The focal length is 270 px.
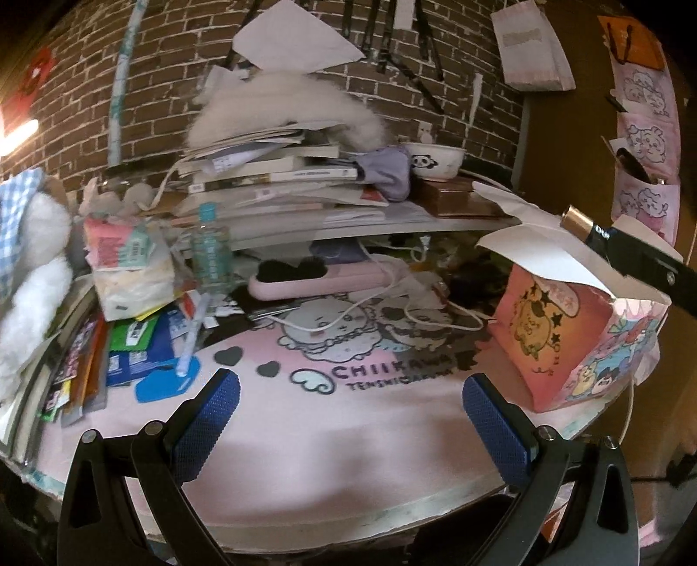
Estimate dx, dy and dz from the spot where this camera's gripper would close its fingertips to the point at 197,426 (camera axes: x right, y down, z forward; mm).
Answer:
(-49, 7, -61)

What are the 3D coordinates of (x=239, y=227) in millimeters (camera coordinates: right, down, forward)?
(-138, -88, 314)

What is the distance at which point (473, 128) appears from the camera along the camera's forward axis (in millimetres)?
619

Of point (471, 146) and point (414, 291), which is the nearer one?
point (414, 291)

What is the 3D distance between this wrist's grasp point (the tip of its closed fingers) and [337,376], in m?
0.11

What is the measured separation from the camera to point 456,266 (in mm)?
373

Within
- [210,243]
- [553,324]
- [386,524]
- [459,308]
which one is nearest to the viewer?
[386,524]

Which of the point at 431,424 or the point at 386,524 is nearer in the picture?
the point at 386,524

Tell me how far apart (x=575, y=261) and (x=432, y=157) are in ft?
0.95

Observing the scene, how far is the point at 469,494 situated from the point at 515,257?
0.18 meters

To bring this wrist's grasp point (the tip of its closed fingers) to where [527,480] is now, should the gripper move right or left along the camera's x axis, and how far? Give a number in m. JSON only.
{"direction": "right", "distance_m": 0.051}

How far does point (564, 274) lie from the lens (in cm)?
14.0

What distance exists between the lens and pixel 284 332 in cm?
27.1

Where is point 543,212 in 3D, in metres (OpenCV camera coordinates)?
(0.258, -0.112, 0.273)

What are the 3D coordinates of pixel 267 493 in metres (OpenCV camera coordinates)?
(-0.052, 0.127, 0.133)

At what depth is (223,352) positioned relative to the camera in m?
0.23

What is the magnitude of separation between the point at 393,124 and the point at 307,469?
2.383 feet

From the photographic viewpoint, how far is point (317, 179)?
1.167 feet

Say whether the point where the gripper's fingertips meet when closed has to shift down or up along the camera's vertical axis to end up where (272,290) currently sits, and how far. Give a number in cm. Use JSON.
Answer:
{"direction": "up", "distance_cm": 4.2}

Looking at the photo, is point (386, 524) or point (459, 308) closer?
point (386, 524)

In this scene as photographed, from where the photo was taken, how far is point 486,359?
10.37 inches

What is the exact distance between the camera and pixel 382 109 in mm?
560

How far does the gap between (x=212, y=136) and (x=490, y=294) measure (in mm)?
517

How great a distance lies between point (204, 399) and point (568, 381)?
0.887 ft

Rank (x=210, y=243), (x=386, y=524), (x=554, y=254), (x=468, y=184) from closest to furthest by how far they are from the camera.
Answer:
(x=386, y=524), (x=554, y=254), (x=210, y=243), (x=468, y=184)

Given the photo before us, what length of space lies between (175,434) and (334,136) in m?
0.50

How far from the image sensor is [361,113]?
16.44 inches
